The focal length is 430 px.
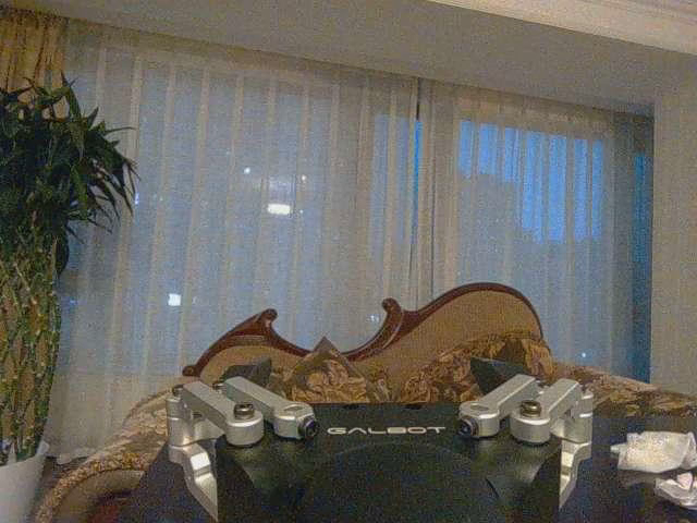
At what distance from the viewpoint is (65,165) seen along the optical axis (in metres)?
1.61

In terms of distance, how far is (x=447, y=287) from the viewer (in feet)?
9.07

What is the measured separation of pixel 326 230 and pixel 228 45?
117.8 centimetres

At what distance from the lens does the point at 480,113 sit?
9.583 feet

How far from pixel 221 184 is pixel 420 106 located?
4.539 feet

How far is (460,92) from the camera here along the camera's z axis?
2.89 metres

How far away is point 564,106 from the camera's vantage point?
3.06 meters

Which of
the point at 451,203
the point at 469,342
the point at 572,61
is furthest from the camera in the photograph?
the point at 451,203

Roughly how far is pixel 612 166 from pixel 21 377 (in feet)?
12.19

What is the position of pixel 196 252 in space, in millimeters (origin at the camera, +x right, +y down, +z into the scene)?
(-892, -87, 2490)

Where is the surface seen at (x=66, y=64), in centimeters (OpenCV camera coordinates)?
(-157.6, -112.6, 236.7)

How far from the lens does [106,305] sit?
236.3cm

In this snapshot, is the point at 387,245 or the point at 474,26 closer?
the point at 474,26

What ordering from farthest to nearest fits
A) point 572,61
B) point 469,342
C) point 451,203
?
point 451,203 > point 572,61 > point 469,342

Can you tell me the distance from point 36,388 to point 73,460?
2.628ft

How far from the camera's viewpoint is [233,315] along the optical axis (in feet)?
8.27

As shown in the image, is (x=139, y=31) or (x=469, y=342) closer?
(x=469, y=342)

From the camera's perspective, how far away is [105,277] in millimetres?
2369

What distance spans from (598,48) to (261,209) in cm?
195.3

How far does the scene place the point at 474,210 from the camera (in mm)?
2864

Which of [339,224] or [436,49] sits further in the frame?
[339,224]

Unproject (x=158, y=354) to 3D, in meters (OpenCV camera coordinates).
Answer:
(-1.082, 0.494, 2.413)

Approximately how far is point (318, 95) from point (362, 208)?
749 millimetres
